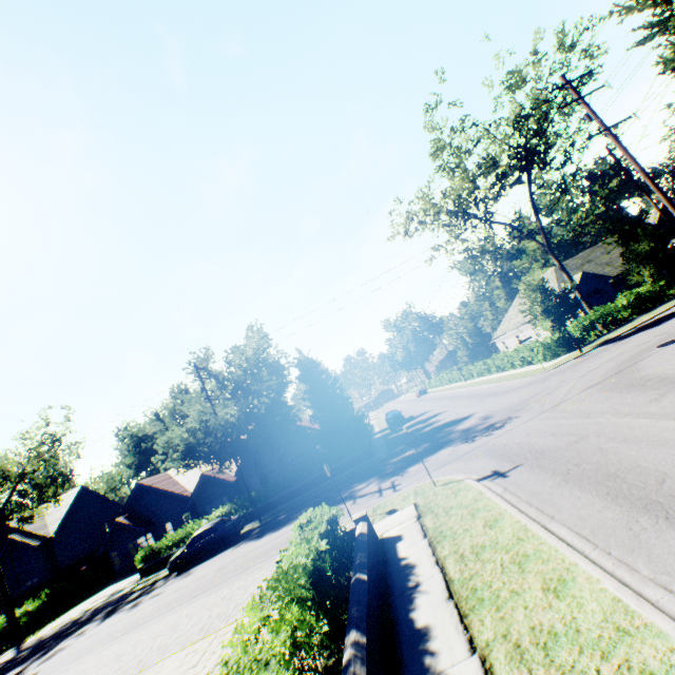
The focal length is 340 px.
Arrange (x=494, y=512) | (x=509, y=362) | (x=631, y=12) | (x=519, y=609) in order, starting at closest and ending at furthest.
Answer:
(x=519, y=609) → (x=494, y=512) → (x=631, y=12) → (x=509, y=362)

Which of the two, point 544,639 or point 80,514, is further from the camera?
point 80,514

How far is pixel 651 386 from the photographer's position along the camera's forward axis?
35.4 ft

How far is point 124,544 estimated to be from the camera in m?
34.2

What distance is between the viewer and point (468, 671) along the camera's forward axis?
14.3 ft

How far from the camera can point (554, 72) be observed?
2595cm

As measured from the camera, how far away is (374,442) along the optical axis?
108 feet

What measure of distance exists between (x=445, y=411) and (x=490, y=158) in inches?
818

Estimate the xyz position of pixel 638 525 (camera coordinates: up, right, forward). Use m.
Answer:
(-3.02, 4.83, 5.41)

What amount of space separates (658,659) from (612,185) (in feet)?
336

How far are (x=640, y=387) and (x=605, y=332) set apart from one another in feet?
57.6

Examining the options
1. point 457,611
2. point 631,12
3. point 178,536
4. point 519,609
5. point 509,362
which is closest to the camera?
point 519,609

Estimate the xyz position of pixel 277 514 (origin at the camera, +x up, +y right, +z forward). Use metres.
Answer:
(-11.65, -3.93, 22.27)

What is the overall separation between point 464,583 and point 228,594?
9.92m

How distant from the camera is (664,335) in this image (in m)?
16.0

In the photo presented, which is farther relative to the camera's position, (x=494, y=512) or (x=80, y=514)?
(x=80, y=514)

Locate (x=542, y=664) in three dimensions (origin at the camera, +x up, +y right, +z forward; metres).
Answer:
(-3.82, 2.39, 3.94)

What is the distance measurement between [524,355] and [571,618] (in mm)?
27980

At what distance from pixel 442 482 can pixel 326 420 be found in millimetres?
17704

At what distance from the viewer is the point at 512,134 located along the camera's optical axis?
26.8m

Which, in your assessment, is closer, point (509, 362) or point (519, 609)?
point (519, 609)

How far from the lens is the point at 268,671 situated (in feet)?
11.8

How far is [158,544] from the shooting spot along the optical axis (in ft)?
87.4
